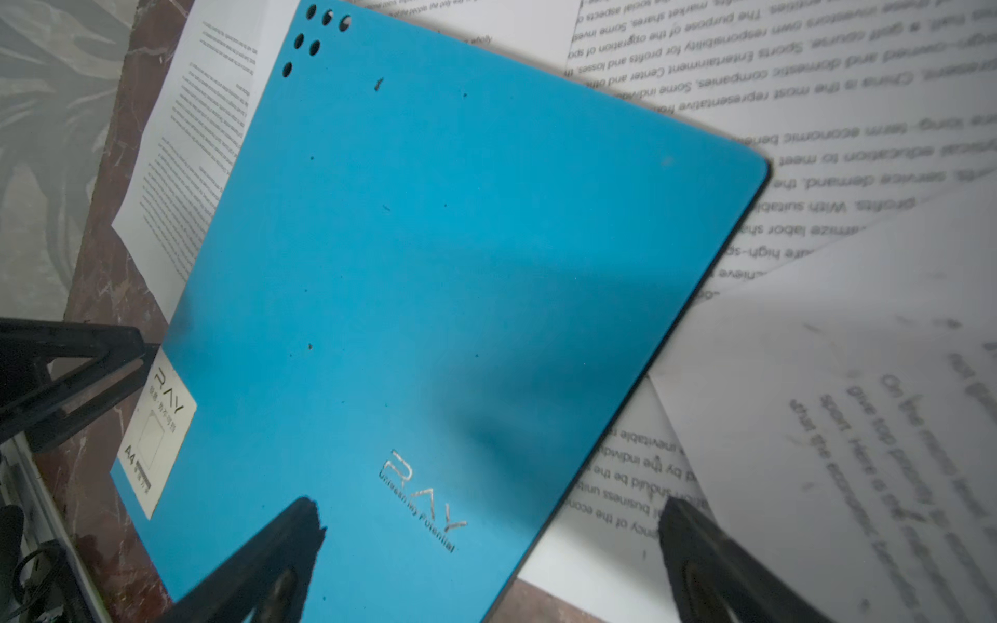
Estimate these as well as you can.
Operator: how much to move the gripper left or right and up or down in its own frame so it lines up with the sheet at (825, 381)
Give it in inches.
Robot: 3.5 inches right and 1.3 inches up
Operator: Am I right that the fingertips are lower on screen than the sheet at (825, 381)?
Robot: yes
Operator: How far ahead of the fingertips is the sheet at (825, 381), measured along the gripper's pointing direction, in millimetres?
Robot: 11 millimetres
